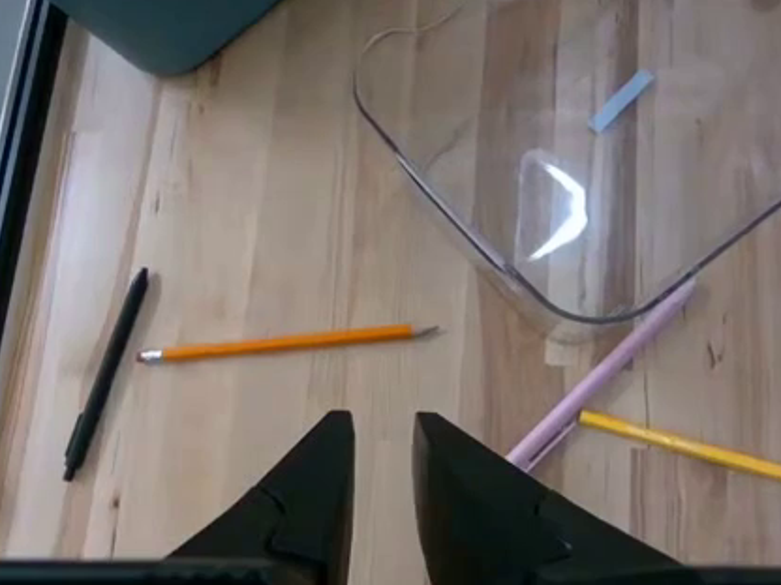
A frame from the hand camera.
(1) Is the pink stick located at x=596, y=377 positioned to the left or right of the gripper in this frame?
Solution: The answer is right.
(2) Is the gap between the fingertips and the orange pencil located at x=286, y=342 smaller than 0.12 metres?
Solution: no
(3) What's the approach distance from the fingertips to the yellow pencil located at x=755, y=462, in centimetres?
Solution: Close to 15.8 centimetres.
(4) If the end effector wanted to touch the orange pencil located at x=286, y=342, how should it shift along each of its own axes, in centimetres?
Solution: It's 4.2 centimetres left, 7.3 centimetres down and 24.9 centimetres forward.
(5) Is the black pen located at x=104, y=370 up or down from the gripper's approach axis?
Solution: In gripper coordinates, pointing straight at the black pen located at x=104, y=370 requires the gripper to move down.
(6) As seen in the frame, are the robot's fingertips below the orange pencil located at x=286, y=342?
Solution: Yes.
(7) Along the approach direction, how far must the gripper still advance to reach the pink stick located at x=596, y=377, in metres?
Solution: Around 0.196 metres forward.
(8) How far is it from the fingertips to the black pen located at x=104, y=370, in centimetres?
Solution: Something like 32.8 centimetres.
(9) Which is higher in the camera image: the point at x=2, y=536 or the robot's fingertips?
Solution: The robot's fingertips are higher in the camera image.
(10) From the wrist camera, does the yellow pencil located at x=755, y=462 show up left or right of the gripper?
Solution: Right, as far as I can tell.
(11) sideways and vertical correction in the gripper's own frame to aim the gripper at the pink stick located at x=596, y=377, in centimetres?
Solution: To line the gripper up with the pink stick located at x=596, y=377 in its own frame, it should move 12.5 centimetres right and 7.3 centimetres down.
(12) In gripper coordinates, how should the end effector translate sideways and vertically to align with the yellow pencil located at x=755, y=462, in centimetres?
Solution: Aligning the claw with the yellow pencil located at x=755, y=462 in gripper coordinates takes 19.3 centimetres right and 10.1 centimetres down.
